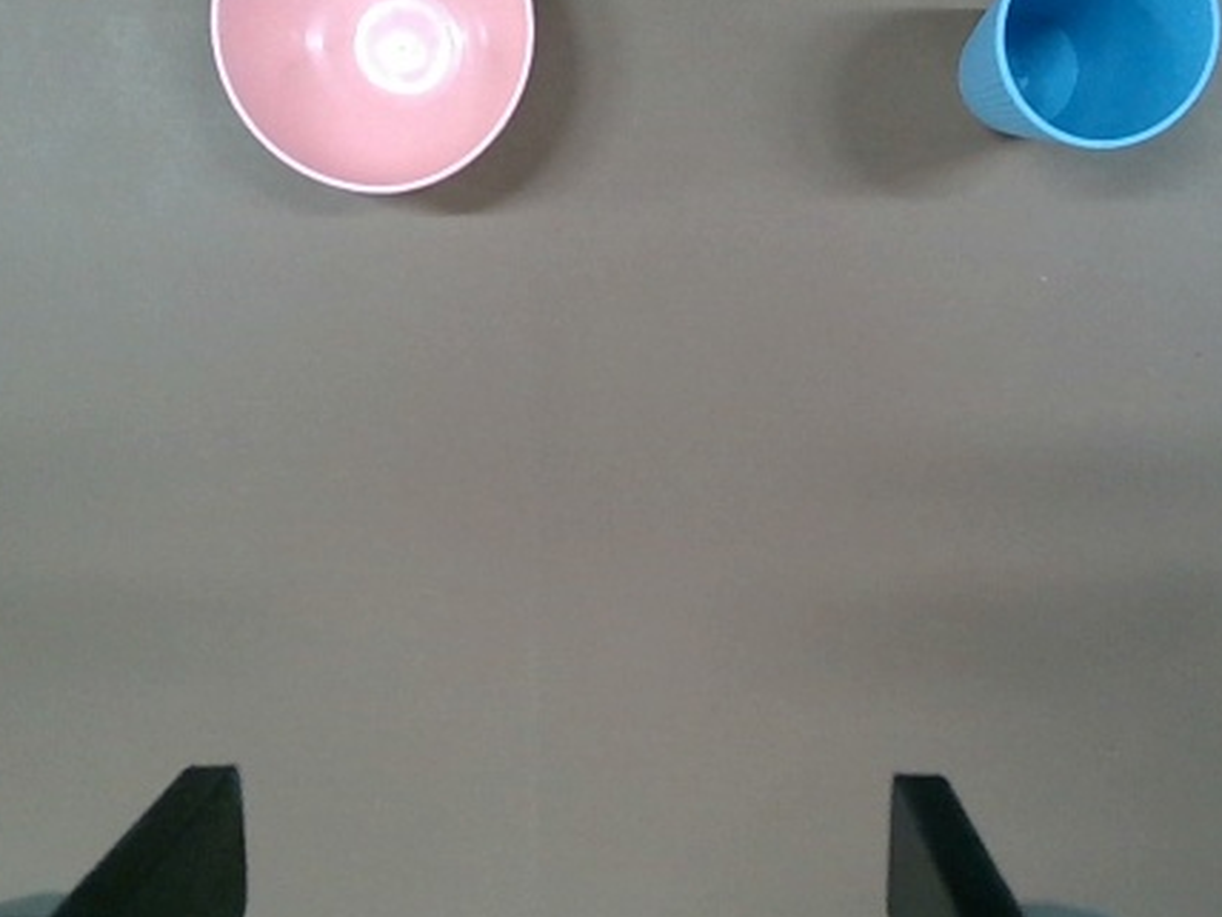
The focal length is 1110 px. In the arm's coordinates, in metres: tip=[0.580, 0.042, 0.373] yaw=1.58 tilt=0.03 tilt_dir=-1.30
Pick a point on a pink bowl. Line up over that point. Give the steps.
Pink bowl: at (372, 7)
Where the gripper would land: (639, 424)
Offset right in the picture ~ -0.119 m
Offset up in the picture ~ 0.195 m
Picture right, in the arm's axes = (cos(yaw), sin(yaw)) = (cos(1.58), sin(1.58)) = (-0.009, 1.000)
Picture up, in the arm's axes = (-sin(yaw), cos(yaw)) = (-1.000, -0.009)
Move = offset right * picture right + offset up * picture up = -0.119 * (-0.009, 1.000) + 0.195 * (-1.000, -0.009) = (-0.194, -0.121) m
New position = tip + move = (0.580, 0.042) + (-0.194, -0.121) = (0.386, -0.079) m
Length of the move = sqrt((-0.194)**2 + (-0.121)**2) = 0.229 m
Lined up to begin with (within 0.02 m)? 0.229 >= 0.02, so no
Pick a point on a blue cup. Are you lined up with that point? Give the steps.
Blue cup: at (1094, 49)
Where the gripper would land: (639, 424)
Offset right in the picture ~ 0.204 m
Offset up in the picture ~ 0.167 m
Picture right, in the arm's axes = (cos(yaw), sin(yaw)) = (cos(1.58), sin(1.58)) = (-0.009, 1.000)
Picture up, in the arm's axes = (-sin(yaw), cos(yaw)) = (-1.000, -0.009)
Move = offset right * picture right + offset up * picture up = 0.204 * (-0.009, 1.000) + 0.167 * (-1.000, -0.009) = (-0.169, 0.202) m
New position = tip + move = (0.580, 0.042) + (-0.169, 0.202) = (0.411, 0.244) m
Length of the move = sqrt((-0.169)**2 + 0.202**2) = 0.263 m
Lined up (within 0.02 m)? 0.263 >= 0.02, so no
